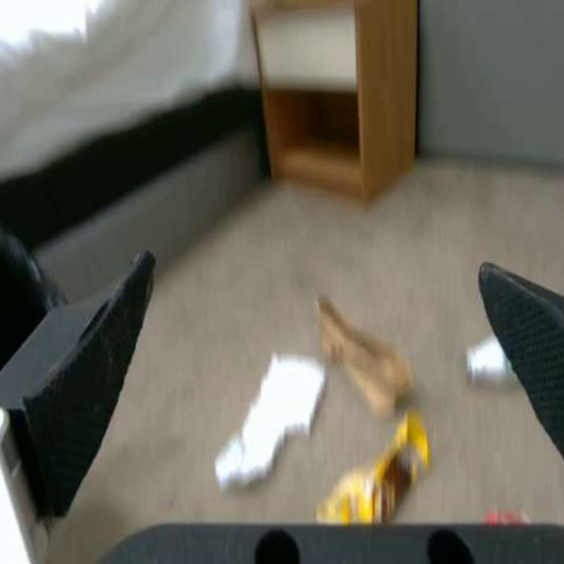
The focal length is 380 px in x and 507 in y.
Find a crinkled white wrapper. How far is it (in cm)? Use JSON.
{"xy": [282, 410], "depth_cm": 64.4}
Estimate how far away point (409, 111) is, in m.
1.217
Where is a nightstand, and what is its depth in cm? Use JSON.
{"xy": [337, 59], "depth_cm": 102.3}
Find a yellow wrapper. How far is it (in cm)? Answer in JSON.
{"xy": [366, 498], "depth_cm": 49.9}
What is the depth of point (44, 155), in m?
0.780
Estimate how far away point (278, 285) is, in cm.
90.6
